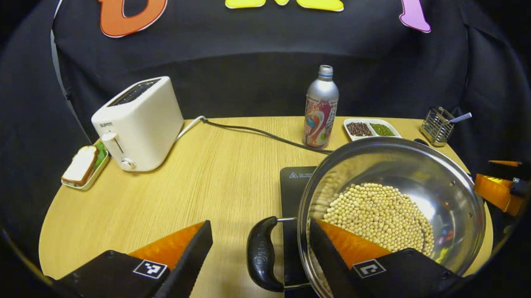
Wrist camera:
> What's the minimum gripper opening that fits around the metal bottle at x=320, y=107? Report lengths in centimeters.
A grasp on the metal bottle at x=320, y=107 requires a jaw opening of about 6.0 centimeters.
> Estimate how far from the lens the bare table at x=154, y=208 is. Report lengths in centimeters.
The bare table at x=154, y=208 appears at a camera distance of 27.4 centimeters.
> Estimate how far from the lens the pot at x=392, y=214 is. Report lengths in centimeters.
The pot at x=392, y=214 lies at roughly 18.1 centimeters from the camera.
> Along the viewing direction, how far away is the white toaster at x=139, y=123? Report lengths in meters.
Relative to the camera, the white toaster at x=139, y=123 sits at a depth of 0.291 meters.
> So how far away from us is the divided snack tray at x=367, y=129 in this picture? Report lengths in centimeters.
Seen from the camera, the divided snack tray at x=367, y=129 lies at a depth of 40.2 centimeters.
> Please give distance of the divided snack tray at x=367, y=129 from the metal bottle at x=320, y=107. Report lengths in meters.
Between the divided snack tray at x=367, y=129 and the metal bottle at x=320, y=107, the distance is 0.173 meters.
